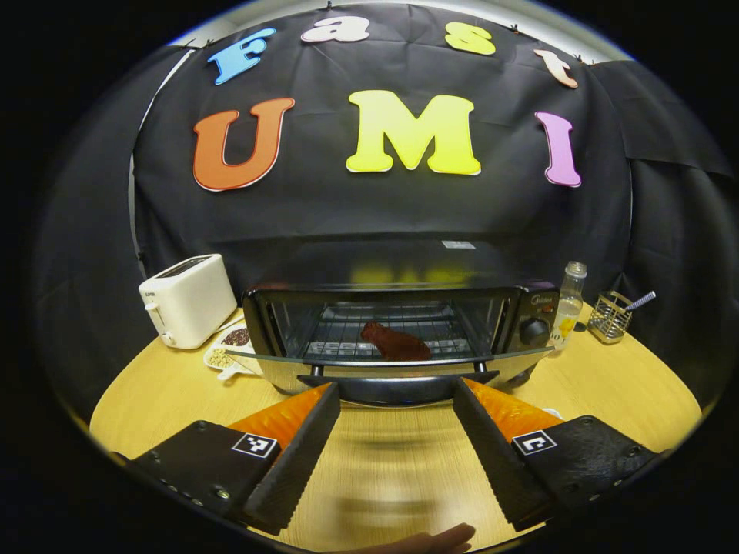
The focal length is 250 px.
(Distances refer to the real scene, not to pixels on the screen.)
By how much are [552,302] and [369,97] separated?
628mm

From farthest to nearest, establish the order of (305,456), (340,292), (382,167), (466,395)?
(382,167)
(340,292)
(466,395)
(305,456)

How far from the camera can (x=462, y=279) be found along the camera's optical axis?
216mm

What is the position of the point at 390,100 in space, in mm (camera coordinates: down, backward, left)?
(-498, -459, -35)

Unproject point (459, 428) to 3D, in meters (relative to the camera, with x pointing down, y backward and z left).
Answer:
(0.210, -0.232, -0.104)

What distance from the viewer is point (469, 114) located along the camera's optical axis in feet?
1.519

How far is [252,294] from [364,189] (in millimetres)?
401

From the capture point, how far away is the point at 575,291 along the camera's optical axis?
268 mm

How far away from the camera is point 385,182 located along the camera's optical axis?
51.4 centimetres

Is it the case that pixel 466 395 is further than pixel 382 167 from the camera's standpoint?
No

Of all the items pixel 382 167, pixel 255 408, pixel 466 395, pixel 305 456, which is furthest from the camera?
pixel 382 167

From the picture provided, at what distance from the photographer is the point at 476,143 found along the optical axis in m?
0.482

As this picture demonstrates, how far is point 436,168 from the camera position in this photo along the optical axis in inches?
19.75

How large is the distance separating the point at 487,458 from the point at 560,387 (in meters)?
0.299

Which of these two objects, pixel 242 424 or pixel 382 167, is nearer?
pixel 242 424

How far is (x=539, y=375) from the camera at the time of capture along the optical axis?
279 millimetres

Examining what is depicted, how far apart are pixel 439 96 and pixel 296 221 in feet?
1.704

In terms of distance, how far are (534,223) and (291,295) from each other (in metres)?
0.624

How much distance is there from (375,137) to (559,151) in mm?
516

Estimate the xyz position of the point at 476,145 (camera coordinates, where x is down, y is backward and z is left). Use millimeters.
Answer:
(-374, -483, -251)

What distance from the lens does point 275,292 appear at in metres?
0.209

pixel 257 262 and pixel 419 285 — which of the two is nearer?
pixel 419 285

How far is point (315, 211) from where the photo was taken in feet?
1.748
